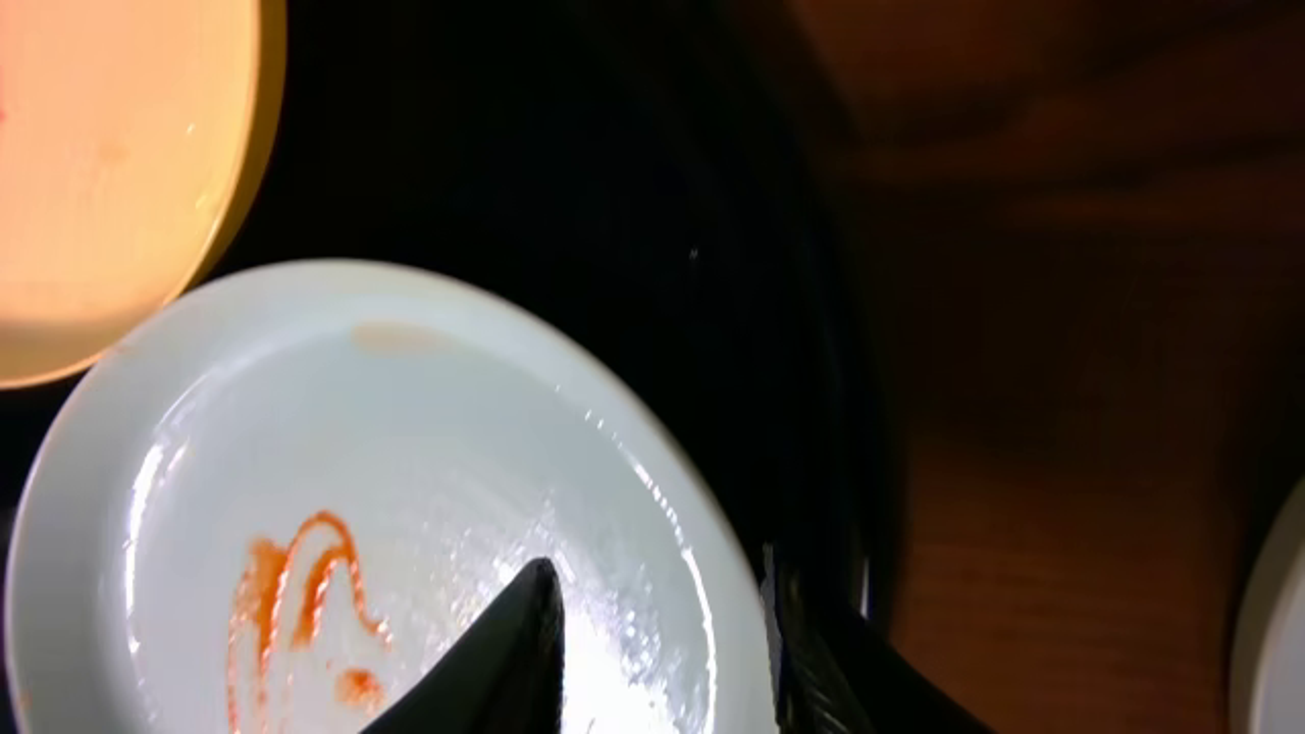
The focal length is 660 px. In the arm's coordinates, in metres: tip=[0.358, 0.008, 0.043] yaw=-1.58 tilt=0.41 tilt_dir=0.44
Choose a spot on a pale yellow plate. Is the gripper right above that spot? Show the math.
Pale yellow plate: pixel (137, 78)
Where the gripper would land: (682, 526)
Offset right in the picture ≈ -0.130 m
Offset up in the picture ≈ 0.096 m
Picture right, in the arm's axes = (cos(yaw), sin(yaw)) = (cos(-1.58), sin(-1.58)) = (-0.009, -1.000)
Picture up, in the arm's axes = (-sin(yaw), cos(yaw)) = (1.000, -0.009)
Move = offset right · picture right + offset up · picture up = -0.130 · (-0.009, -1.000) + 0.096 · (1.000, -0.009) = (0.097, 0.129) m
Goal = tip + move = (0.358, 0.008) + (0.097, 0.129) = (0.455, 0.137) m
Distance to move = √(0.097² + 0.129²) = 0.161 m
Lined up (within 0.02 m)? 0.161 ≥ 0.02, so no
